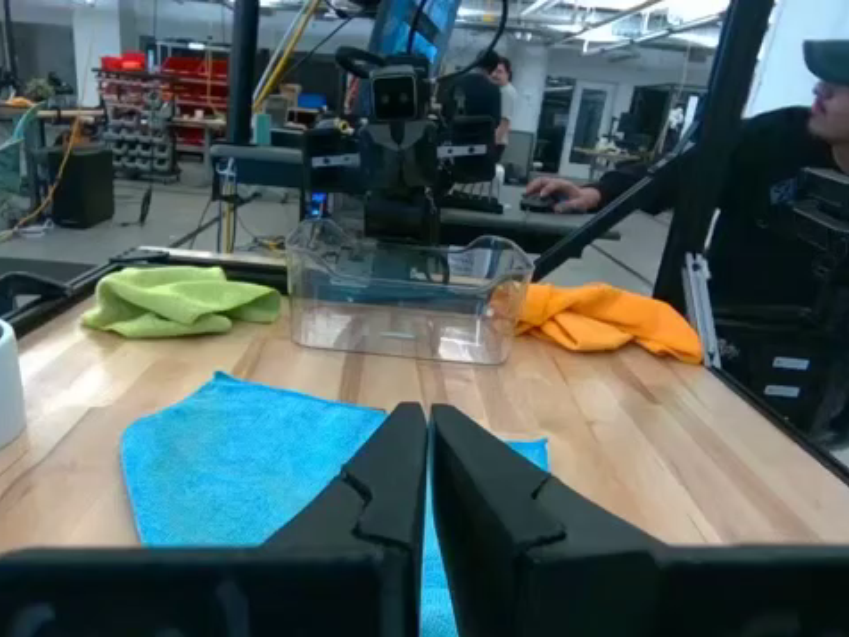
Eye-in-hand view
**Question:** Which direction and how far sideways to align the fingertips with the green towel near [161, 302]? Roughly is fine.
**Answer:** From here, 19 cm left.

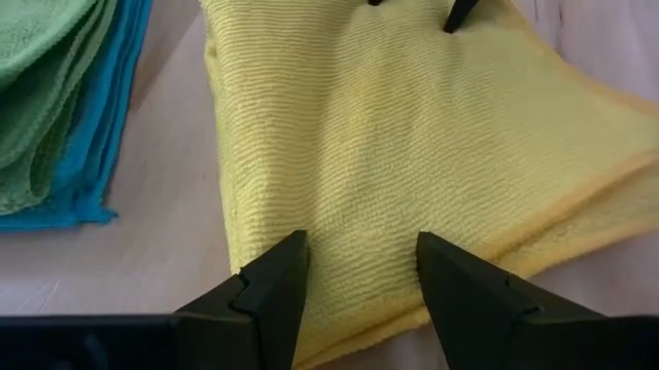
**Question:** Which direction and how far sideways to align the fingertips with the green towel near [37, 99]? Roughly is fine.
**Answer:** From here, 10 cm left.

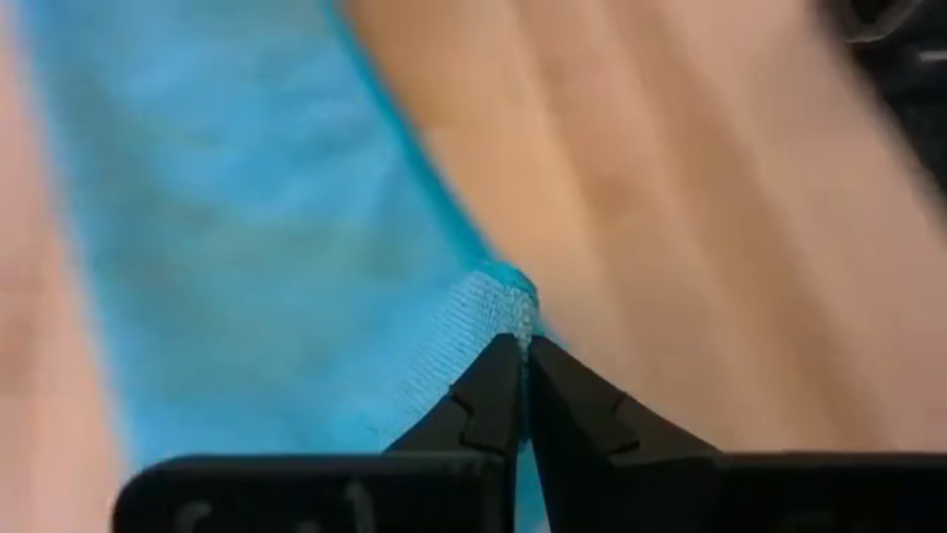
**Question:** Which direction and how far sideways to align the fingertips with the blue towel near [304, 290]? Roughly is fine.
**Answer:** From here, 8 cm left.

